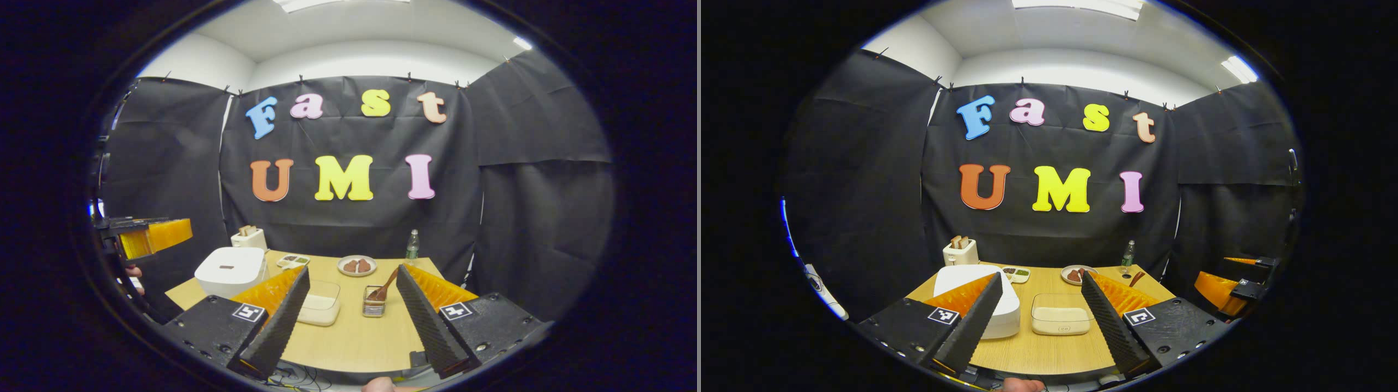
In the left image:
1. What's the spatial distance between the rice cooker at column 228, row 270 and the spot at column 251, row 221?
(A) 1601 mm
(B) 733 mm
(B) 733 mm
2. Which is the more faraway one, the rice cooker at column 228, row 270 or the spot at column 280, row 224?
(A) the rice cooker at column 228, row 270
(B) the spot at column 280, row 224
(B) the spot at column 280, row 224
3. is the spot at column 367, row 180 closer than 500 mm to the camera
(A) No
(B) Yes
(A) No
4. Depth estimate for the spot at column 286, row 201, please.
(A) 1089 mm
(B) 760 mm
(A) 1089 mm
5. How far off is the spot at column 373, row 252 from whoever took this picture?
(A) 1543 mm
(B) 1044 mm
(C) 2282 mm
(B) 1044 mm
